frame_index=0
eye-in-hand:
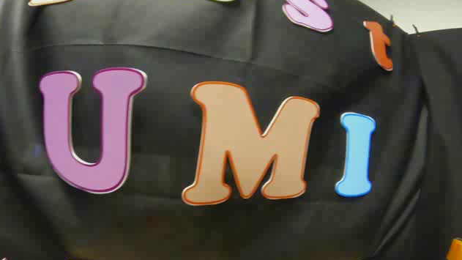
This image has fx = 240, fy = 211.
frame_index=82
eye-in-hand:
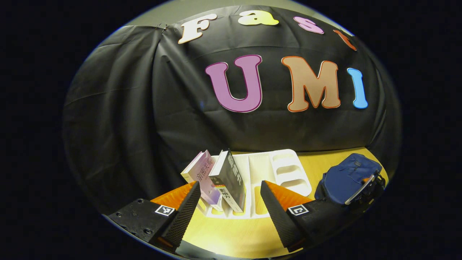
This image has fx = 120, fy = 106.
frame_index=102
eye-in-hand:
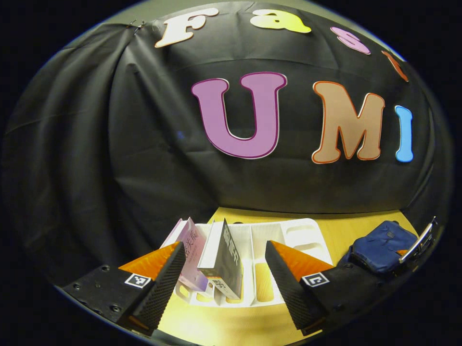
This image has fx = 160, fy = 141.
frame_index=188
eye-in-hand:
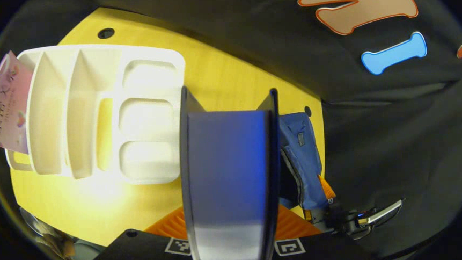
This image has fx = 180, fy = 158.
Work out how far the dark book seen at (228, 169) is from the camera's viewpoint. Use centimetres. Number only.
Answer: 7.2
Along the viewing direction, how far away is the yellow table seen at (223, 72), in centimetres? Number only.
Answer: 53.6
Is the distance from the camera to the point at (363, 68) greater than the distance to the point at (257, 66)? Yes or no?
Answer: no
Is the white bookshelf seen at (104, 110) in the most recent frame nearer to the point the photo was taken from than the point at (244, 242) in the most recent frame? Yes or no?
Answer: no
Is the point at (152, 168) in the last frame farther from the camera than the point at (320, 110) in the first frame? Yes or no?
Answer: no
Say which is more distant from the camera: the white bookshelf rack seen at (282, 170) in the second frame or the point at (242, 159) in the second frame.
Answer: point at (242, 159) in the second frame
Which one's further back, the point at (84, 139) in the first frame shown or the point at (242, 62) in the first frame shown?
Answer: point at (242, 62) in the first frame shown
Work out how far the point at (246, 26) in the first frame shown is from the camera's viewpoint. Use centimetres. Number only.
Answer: 52.4
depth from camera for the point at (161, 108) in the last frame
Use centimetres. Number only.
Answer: 25.0
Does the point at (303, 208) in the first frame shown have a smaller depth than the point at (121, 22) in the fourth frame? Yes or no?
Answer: no
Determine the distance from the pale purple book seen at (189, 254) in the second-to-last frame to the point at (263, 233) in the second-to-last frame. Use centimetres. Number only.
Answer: 20.7
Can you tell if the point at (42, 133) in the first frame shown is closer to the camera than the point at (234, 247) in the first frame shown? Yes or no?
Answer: yes
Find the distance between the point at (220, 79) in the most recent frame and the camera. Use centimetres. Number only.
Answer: 52.9
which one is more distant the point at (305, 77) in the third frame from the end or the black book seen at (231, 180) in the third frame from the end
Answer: point at (305, 77) in the third frame from the end
